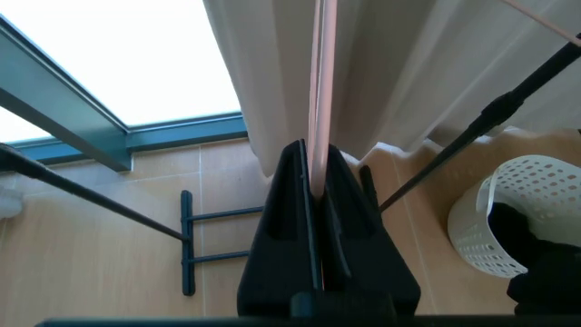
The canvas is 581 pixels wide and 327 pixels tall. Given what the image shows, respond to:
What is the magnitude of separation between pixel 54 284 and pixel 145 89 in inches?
31.65

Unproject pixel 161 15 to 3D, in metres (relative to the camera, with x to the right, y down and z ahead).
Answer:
(-0.325, -0.379, 0.769)

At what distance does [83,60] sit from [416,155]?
1.26m

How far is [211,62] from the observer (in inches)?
37.27

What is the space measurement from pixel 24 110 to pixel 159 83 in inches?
14.65

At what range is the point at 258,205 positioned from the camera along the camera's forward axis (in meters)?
1.20

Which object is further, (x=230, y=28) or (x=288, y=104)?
(x=288, y=104)

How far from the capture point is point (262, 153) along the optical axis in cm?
101.1

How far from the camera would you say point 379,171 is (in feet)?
4.09

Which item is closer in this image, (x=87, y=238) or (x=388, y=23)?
(x=388, y=23)

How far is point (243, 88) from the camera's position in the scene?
68.5cm

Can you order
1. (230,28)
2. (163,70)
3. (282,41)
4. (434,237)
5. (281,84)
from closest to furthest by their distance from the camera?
(230,28)
(282,41)
(281,84)
(163,70)
(434,237)

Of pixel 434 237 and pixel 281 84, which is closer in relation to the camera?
pixel 281 84

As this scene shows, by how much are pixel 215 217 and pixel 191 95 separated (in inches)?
18.80

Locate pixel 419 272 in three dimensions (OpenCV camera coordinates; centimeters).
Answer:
(49.8, 41.5, 110.2)

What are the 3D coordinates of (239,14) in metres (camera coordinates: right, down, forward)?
(-0.083, -0.260, 0.522)

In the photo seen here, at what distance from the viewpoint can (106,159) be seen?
113.7cm

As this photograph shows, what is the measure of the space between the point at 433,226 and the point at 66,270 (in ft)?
4.66

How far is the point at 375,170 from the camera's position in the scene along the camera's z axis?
1.25 meters

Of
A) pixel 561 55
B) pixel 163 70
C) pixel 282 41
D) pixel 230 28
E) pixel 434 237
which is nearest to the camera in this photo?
pixel 561 55

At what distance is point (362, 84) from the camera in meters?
0.81

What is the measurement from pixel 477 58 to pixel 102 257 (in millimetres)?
1394

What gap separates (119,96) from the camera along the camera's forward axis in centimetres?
107.0
